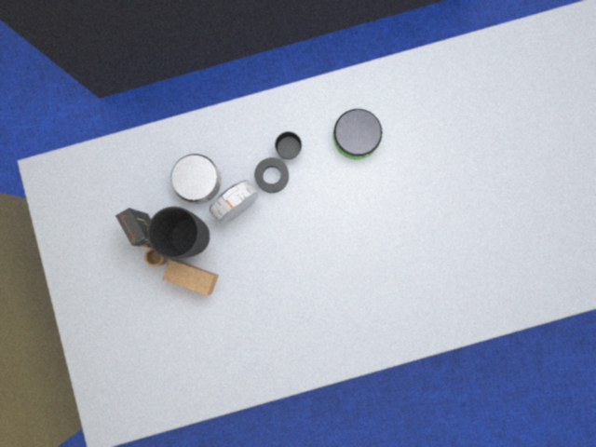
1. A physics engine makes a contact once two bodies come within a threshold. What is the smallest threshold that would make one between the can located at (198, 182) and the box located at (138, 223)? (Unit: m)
0.064 metres
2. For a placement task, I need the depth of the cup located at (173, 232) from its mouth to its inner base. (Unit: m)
0.120 metres
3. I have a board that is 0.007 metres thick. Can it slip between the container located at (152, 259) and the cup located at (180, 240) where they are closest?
yep
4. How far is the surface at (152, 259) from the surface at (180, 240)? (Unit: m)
0.058 metres
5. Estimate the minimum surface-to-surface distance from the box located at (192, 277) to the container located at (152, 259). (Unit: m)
0.013 metres
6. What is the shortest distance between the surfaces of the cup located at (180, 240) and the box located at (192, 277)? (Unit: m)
0.008 metres
